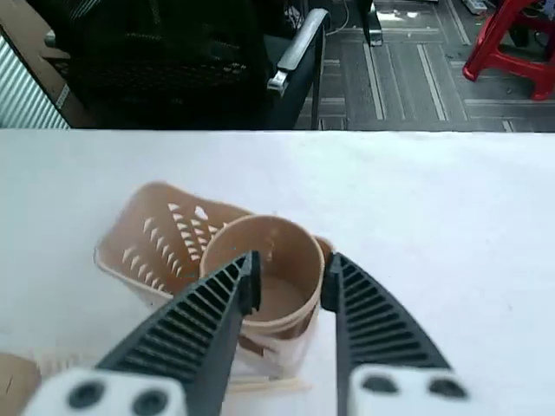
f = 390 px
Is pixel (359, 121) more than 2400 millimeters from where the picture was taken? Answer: no
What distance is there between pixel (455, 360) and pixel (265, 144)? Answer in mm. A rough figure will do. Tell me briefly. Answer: 308 millimeters or so.
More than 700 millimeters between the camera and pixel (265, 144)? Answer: no
